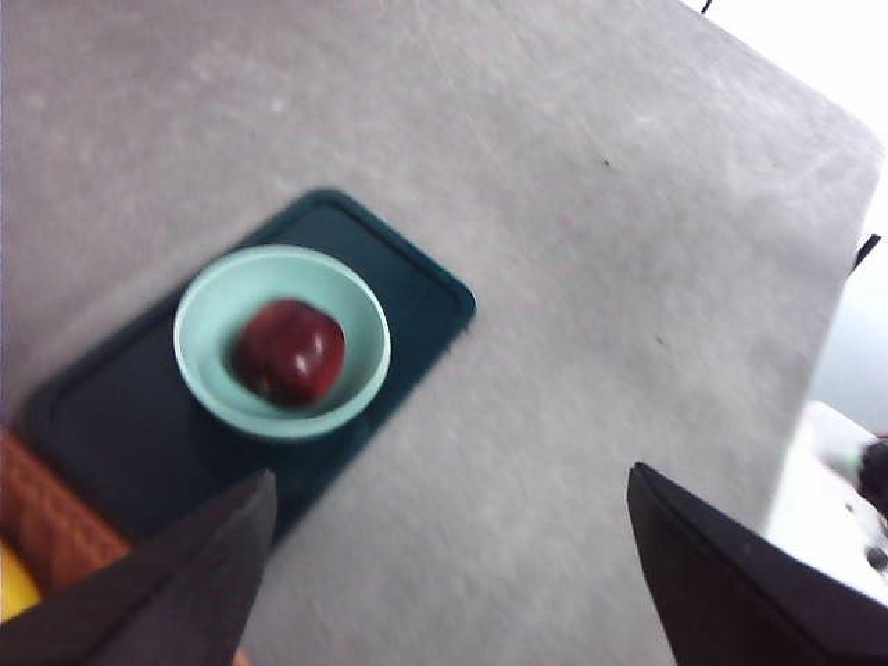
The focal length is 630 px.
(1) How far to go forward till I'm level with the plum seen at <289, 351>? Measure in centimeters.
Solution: 24.0 centimeters
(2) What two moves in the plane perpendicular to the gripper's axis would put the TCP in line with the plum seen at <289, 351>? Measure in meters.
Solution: Left by 0.099 meters, down by 0.069 meters
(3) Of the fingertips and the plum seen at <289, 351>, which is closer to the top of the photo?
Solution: The plum seen at <289, 351>
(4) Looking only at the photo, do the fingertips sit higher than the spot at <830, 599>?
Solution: Yes
